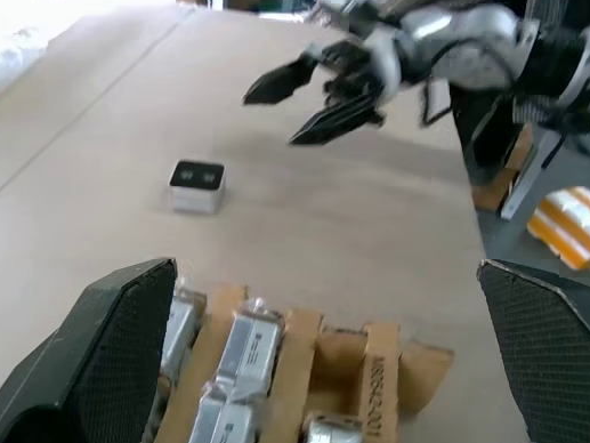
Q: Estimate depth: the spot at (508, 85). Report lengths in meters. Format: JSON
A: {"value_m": 0.396}
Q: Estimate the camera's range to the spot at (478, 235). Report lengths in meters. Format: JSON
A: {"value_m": 0.374}
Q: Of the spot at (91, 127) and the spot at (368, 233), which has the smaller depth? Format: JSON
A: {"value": "spot at (368, 233)"}
